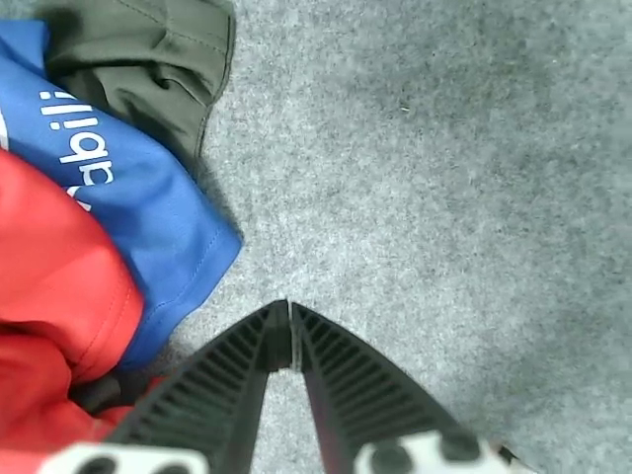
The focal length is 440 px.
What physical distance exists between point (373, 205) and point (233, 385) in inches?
5.69

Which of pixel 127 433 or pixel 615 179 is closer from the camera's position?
pixel 127 433

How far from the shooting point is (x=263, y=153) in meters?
0.22

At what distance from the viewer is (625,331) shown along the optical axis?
23.3 cm

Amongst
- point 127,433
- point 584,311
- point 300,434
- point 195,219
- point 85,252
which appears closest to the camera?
point 127,433

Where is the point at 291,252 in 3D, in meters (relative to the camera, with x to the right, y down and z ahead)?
(-0.012, 0.008, 0.232)

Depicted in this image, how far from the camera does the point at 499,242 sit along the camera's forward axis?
0.23 meters

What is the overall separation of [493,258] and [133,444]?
0.20m

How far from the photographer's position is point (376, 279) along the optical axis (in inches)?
9.19

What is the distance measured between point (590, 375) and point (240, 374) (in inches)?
8.70

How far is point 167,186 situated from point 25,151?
57 millimetres

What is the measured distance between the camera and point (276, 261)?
0.23 meters

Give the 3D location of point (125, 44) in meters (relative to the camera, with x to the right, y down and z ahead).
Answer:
(-0.082, -0.084, 0.194)

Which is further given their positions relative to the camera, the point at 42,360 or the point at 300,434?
the point at 300,434

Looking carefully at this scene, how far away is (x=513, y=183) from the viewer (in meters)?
0.22

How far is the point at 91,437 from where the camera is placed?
0.19m

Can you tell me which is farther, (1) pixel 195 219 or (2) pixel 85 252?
(1) pixel 195 219

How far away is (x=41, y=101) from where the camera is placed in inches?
7.00

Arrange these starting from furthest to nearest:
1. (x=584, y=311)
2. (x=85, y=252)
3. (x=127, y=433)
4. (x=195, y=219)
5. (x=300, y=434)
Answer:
(x=300, y=434) > (x=584, y=311) > (x=195, y=219) > (x=85, y=252) > (x=127, y=433)

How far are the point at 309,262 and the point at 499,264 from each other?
9.7 cm

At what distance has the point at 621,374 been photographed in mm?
239

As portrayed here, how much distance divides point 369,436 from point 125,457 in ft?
0.14

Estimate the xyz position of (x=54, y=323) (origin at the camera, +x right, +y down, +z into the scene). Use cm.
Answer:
(-11.1, 3.7, 19.1)
